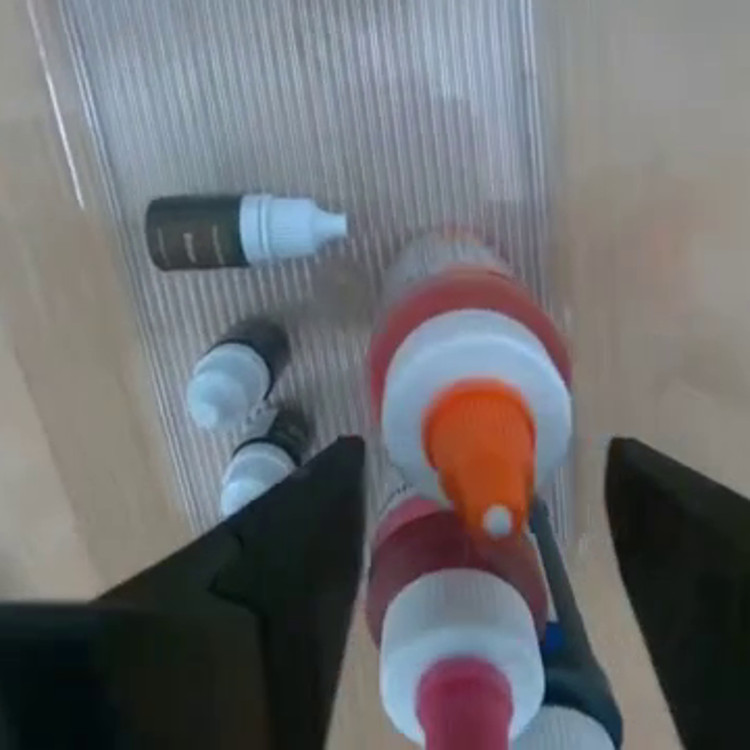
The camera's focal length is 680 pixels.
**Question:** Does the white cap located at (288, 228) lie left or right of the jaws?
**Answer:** Left

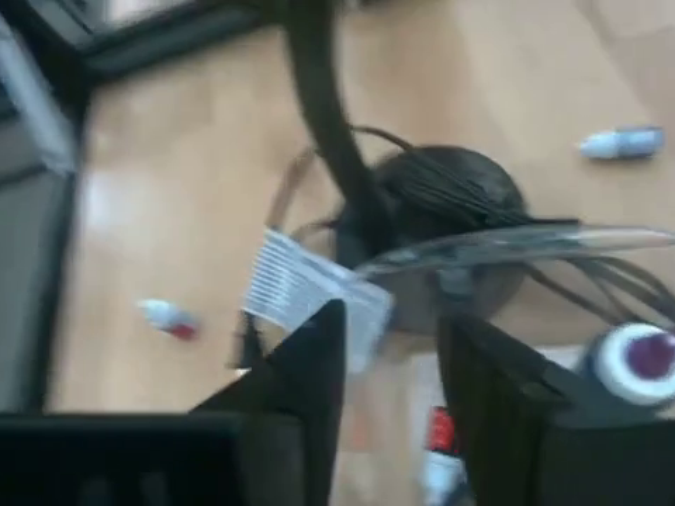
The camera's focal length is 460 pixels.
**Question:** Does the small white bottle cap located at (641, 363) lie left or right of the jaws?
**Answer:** Right

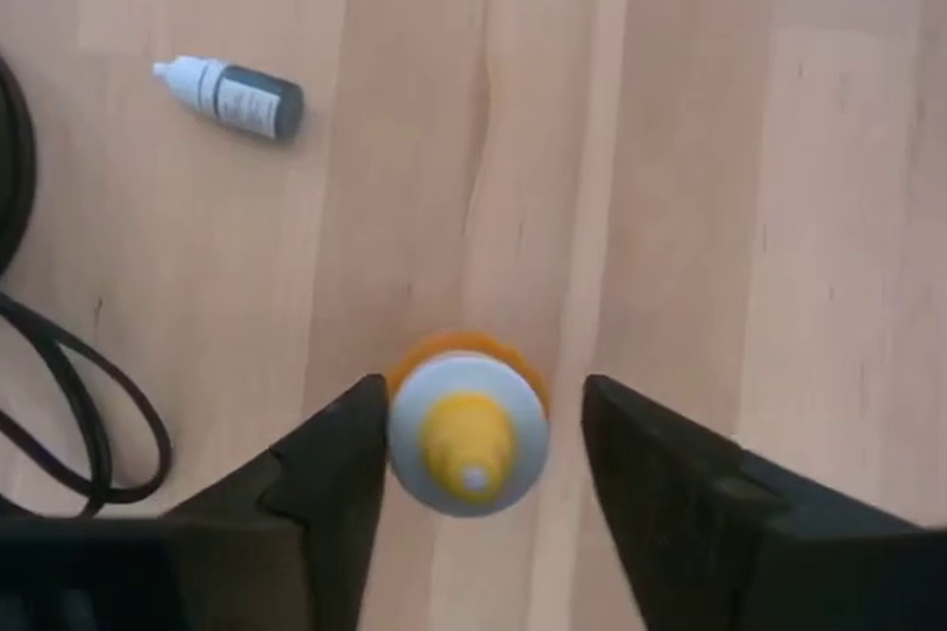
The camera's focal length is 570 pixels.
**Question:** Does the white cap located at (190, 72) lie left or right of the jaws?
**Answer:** Left

